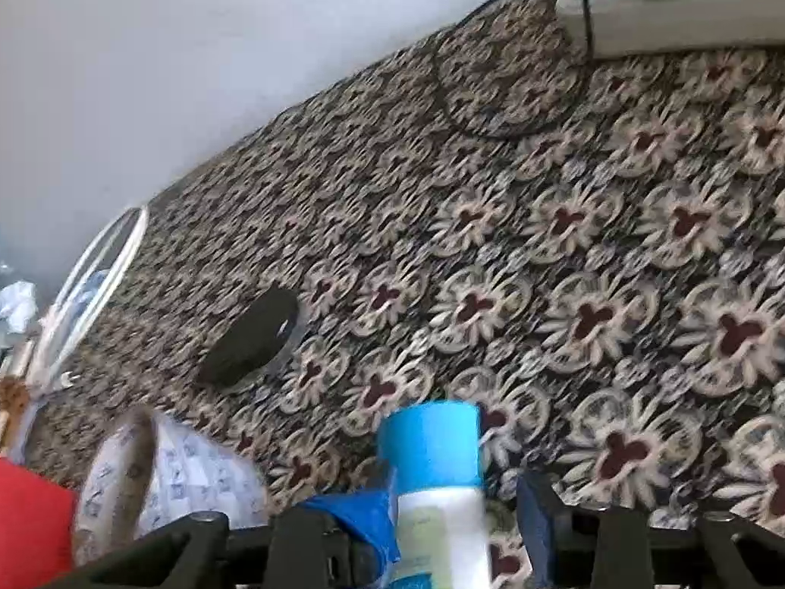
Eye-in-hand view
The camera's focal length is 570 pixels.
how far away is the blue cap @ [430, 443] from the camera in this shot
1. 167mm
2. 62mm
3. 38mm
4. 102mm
1
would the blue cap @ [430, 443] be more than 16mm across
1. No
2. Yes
2
